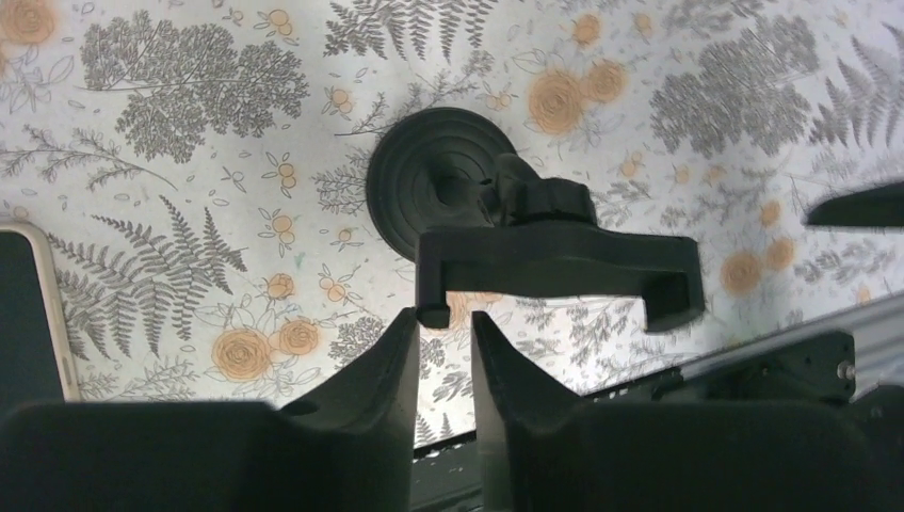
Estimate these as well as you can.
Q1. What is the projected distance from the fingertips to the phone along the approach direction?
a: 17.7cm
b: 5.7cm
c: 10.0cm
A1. b

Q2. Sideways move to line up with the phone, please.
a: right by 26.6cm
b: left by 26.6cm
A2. b

